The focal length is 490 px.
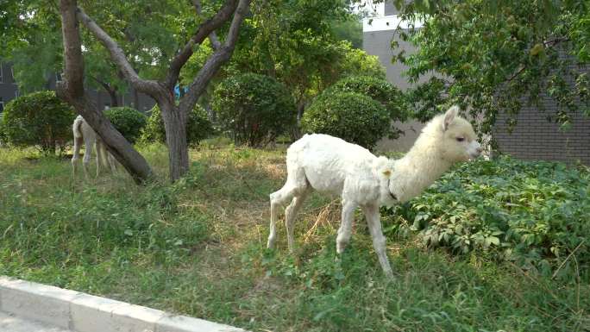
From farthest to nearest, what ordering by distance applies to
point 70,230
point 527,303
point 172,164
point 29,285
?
point 172,164 > point 70,230 > point 29,285 > point 527,303

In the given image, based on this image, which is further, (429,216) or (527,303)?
(429,216)

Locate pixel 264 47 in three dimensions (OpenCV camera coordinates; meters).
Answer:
(-0.88, -3.39, 13.99)

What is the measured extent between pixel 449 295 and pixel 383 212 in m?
1.70

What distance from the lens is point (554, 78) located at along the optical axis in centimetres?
817

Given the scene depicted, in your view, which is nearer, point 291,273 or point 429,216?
point 291,273

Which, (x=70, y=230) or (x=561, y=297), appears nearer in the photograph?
(x=561, y=297)

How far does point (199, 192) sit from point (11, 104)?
833 cm

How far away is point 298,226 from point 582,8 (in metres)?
3.87

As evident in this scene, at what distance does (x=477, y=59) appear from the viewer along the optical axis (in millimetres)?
5434

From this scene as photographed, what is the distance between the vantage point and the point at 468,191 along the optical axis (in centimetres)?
529

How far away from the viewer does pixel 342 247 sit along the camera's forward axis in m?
4.24

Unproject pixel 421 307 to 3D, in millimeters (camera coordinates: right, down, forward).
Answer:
(897, 1004, 3463)

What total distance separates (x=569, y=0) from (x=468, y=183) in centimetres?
244

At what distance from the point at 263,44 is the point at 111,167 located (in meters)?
6.04

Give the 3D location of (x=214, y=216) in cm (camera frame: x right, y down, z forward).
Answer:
(-100, 63, 604)

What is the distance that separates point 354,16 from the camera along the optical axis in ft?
56.9

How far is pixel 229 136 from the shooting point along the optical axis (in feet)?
43.6

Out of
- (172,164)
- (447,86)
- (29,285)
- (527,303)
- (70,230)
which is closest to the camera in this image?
(527,303)

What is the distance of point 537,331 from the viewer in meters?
3.20

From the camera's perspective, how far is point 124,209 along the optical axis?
587 centimetres

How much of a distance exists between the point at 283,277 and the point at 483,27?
3320mm

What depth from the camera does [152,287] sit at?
4.10 meters
